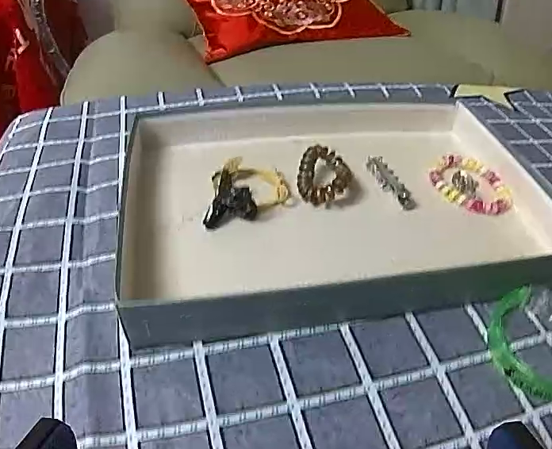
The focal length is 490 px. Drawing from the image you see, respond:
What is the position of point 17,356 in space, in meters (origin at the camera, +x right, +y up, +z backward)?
(-0.144, -0.069, -0.237)

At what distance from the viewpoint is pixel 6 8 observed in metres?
0.716

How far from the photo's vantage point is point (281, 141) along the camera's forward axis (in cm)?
40.8

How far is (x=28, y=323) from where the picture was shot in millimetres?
255

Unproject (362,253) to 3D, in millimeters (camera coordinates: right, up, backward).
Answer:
(53, -17, -299)

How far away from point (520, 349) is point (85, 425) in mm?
235

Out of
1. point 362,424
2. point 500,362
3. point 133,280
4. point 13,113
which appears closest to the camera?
point 362,424

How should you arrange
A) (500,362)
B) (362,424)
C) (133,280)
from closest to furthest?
(362,424) → (500,362) → (133,280)

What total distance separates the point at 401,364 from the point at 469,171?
0.680ft

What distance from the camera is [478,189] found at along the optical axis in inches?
14.22

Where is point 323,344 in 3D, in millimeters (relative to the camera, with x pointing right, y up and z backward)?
(25, -62, -249)

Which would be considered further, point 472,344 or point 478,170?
point 478,170

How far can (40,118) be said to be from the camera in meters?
0.449

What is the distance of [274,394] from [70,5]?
1423 mm

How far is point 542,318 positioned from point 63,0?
140.7 cm

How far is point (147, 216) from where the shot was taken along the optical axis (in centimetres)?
32.4

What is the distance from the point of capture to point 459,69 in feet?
2.700

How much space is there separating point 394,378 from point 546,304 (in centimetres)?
11.3

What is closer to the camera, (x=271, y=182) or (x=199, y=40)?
(x=271, y=182)

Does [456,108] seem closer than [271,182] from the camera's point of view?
No

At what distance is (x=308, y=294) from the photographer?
0.236 m

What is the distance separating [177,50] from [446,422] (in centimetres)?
77.8

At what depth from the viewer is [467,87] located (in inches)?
21.18
